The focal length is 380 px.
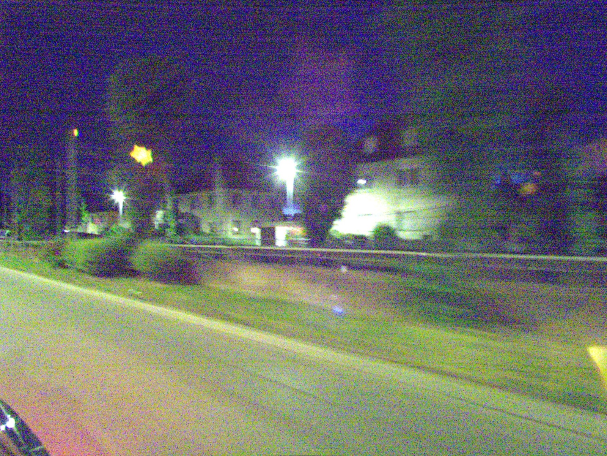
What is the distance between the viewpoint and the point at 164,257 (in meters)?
9.57

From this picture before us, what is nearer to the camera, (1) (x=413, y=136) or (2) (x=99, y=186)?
(1) (x=413, y=136)

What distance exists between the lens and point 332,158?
16.9 m

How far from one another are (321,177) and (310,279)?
10.8 metres

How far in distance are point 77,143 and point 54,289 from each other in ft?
32.6

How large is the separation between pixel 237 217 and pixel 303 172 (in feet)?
76.1

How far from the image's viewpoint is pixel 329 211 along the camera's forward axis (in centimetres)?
1757

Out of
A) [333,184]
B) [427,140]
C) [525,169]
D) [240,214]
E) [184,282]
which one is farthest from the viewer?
[240,214]

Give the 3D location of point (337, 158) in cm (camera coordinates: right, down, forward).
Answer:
(151, -303, 1695)

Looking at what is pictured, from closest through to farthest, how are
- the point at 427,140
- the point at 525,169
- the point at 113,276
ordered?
the point at 525,169 < the point at 427,140 < the point at 113,276

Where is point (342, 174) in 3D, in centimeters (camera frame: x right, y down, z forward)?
(178, -235, 1728)

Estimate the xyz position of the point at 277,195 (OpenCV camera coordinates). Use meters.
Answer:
(-2.97, -3.73, 44.32)

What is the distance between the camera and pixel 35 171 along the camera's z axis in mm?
21463

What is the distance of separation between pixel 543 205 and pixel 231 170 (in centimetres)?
4766

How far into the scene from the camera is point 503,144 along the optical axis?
17.1ft

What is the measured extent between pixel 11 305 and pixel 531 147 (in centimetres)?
1018

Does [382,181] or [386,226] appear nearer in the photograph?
[386,226]

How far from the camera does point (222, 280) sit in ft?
29.2

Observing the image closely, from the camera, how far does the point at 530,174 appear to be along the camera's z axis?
519 cm

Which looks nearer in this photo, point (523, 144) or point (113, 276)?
point (523, 144)

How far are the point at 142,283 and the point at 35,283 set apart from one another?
4.49 m

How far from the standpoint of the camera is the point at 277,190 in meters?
44.8

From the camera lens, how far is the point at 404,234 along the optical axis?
25.8 m
